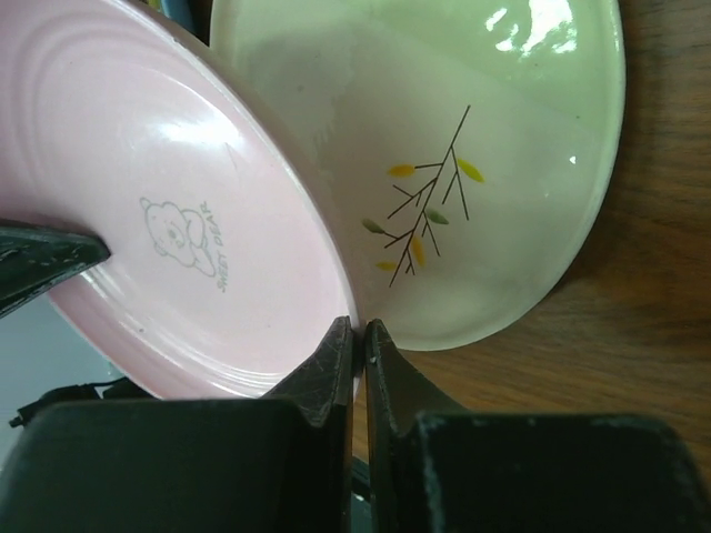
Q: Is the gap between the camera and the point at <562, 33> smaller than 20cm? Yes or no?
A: Yes.
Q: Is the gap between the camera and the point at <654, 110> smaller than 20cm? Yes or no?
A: Yes.
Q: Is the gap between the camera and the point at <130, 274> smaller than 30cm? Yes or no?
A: Yes.
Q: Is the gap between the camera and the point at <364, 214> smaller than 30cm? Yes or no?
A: Yes.
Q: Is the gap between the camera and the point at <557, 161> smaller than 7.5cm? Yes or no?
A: No.
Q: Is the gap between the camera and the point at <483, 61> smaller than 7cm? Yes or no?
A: No.
